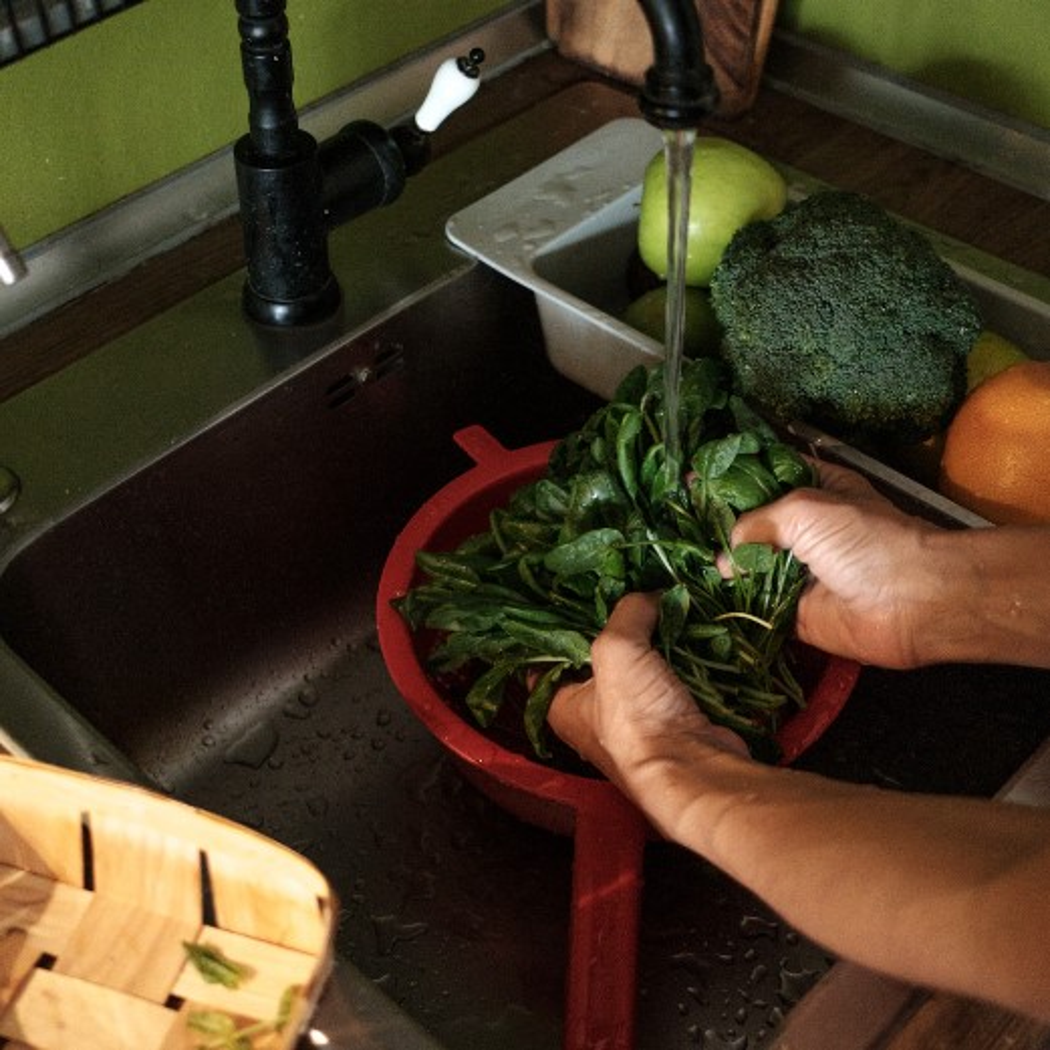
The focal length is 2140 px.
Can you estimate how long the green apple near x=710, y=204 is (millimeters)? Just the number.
91

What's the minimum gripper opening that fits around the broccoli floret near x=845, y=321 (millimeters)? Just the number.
151

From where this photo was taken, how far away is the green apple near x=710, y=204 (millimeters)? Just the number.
1234

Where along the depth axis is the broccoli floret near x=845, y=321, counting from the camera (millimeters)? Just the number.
1145

